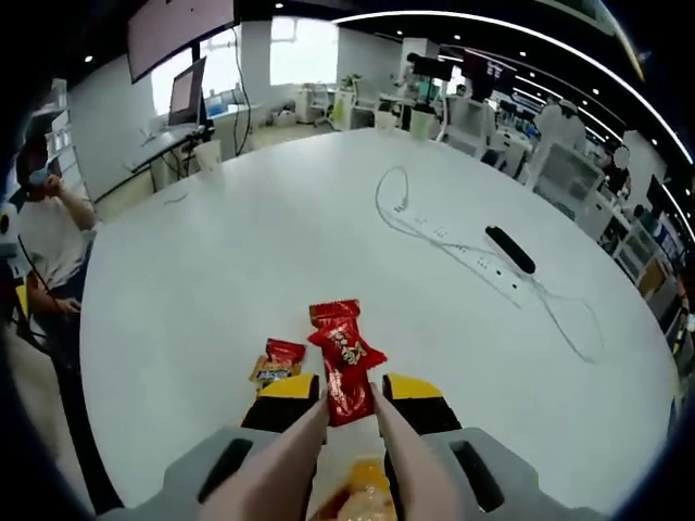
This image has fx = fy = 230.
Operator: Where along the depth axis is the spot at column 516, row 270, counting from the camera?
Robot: Around 0.300 m
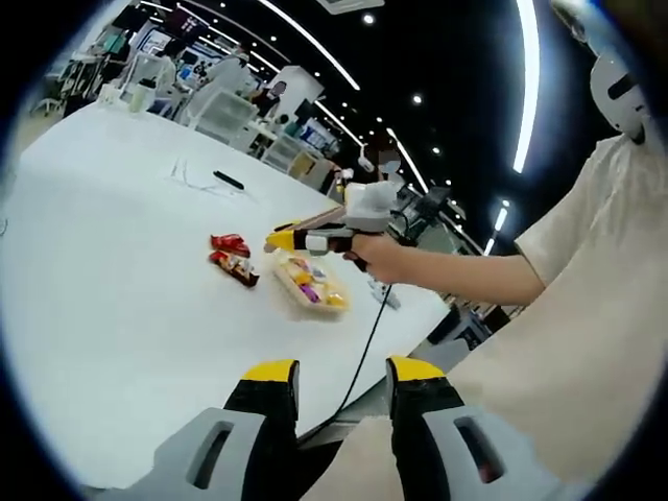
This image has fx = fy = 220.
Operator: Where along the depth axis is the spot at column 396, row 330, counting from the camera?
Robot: Around 0.637 m
